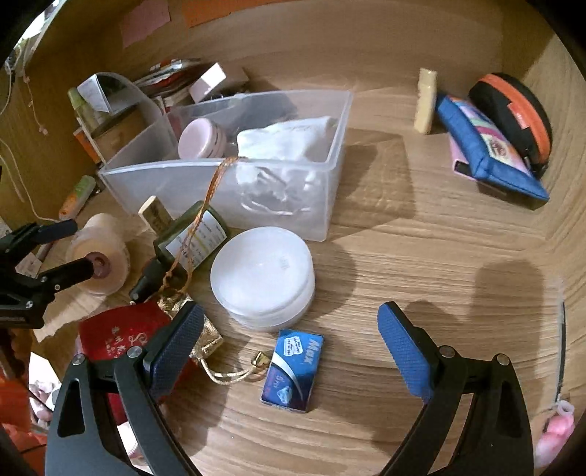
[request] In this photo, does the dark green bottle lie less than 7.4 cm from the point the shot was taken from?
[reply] No
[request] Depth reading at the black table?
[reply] Not in view
